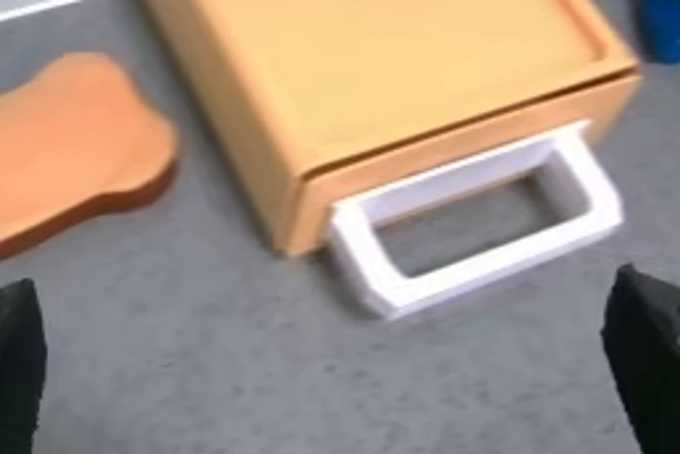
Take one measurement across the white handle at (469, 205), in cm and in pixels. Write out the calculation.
Real size ≈ 6.2 cm
Endpoints: (456, 164), (494, 279)
Size in pixels = √((494 − 456)² + (279 − 164)²) = 121 px
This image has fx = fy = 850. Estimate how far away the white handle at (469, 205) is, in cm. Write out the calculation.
Depth = focal length × real size / size in pixels = 850 × 6.2 / 121 = 43.6 cm
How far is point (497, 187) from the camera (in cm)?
48.0
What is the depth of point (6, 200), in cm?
41.7
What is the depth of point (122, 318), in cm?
42.2
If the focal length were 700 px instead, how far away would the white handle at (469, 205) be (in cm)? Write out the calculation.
Depth = focal length × real size / size in pixels = 700 × 6.2 / 121 = 35.9 cm
